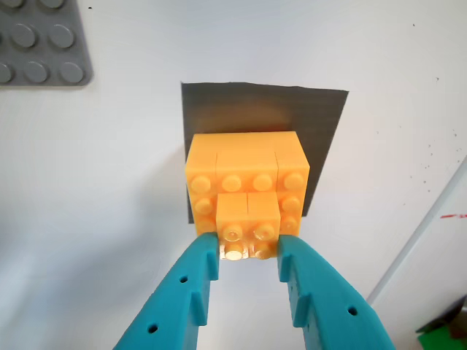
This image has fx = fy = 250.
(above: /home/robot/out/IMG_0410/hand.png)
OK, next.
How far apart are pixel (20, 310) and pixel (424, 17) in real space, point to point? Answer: Approximately 7.4 inches.
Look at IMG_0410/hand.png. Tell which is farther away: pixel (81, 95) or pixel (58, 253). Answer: Pixel (58, 253).
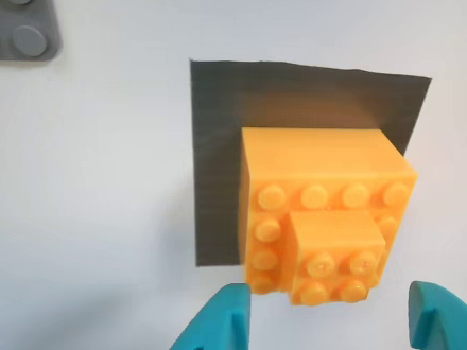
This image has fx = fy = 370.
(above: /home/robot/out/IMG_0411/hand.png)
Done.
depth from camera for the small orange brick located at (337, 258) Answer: Approximately 2.4 inches.
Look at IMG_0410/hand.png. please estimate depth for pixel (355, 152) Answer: Approximately 3.5 inches.
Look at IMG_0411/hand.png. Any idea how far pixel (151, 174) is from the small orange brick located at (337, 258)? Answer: Approximately 1.7 inches.
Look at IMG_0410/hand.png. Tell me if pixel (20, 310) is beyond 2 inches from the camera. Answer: Yes.
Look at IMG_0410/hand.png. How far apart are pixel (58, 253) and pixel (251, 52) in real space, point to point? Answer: Approximately 3.9 inches.
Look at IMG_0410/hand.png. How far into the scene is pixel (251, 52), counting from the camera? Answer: Approximately 2.5 inches.
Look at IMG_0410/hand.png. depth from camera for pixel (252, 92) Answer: Approximately 2.8 inches.
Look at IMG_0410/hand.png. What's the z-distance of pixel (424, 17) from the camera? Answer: Approximately 2.6 inches.
